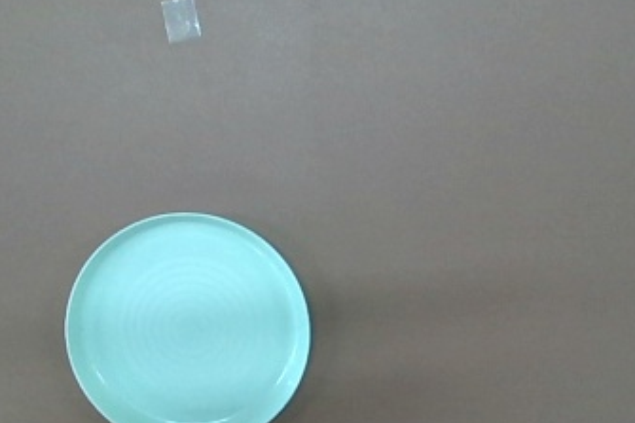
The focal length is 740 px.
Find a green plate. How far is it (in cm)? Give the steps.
Pixel: (184, 313)
Edge pixels: (65, 331), (309, 331)
Apparent size = 309 - 65 = 244 px
Physical size ≈ 18.8 cm
Distance = focal length × physical size / apparent size = 740 × 18.8 / 244 = 57.0 cm
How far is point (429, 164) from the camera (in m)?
0.553
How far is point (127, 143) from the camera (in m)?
0.545
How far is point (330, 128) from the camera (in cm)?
54.6
